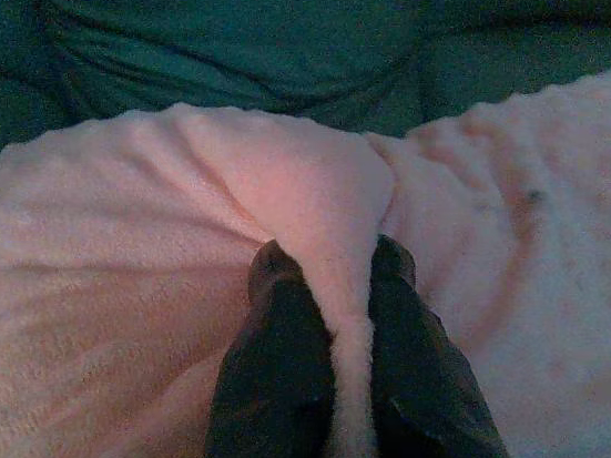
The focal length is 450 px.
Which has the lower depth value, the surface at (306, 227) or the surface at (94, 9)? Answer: surface at (306, 227)
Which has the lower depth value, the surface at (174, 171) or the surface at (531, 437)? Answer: surface at (531, 437)
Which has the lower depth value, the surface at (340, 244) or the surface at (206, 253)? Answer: surface at (340, 244)
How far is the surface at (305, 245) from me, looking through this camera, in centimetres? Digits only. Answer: 7.7
